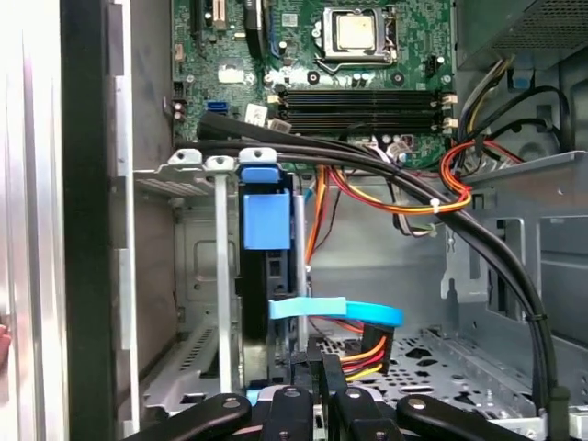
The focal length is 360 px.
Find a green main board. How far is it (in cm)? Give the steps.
Position in the image: (424, 22)
Edges: (174, 69), (451, 69)
Span in pixels = 451 - 174 = 277 px
Physical span ≈ 24.4 cm
Depth = focal length · physical span / span in pixels = 360 · 24.4 / 277 = 31.7 cm
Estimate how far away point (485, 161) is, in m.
0.32
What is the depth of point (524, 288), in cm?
20.6
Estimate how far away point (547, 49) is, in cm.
29.7
